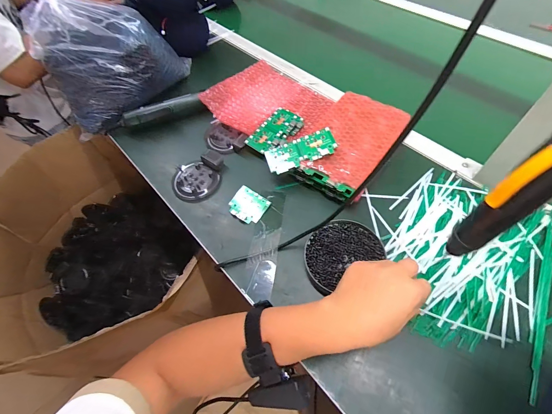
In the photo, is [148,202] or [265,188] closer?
[265,188]

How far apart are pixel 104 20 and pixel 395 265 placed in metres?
0.680

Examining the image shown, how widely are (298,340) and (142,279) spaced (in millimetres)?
863

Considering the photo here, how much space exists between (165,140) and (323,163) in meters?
0.340

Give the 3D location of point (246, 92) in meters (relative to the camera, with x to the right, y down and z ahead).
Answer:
(-0.062, -0.244, 0.595)

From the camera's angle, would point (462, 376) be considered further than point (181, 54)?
No

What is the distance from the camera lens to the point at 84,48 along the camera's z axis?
56.6cm

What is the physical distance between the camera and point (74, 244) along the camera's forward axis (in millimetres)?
940

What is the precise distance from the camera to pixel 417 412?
31.7 cm

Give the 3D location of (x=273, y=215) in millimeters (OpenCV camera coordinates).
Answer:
(-5, 15, 467)

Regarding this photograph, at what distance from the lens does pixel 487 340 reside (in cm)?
34.8

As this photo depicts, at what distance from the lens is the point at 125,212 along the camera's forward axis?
1.047m

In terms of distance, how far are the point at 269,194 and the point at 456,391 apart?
0.364 meters

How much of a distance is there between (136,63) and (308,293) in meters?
0.546

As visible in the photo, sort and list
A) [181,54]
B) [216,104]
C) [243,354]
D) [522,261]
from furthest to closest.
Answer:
[181,54], [216,104], [522,261], [243,354]

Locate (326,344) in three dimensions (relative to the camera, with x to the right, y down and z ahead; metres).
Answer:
(0.056, 0.152, 0.308)

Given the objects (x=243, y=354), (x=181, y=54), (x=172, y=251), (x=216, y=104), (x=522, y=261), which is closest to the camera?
(x=243, y=354)

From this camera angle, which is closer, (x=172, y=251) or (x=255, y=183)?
(x=255, y=183)

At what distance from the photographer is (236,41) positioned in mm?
773

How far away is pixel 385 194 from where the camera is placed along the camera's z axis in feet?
1.542

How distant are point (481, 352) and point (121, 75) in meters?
0.749

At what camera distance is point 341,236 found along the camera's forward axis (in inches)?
16.38

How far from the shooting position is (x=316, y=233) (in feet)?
1.393
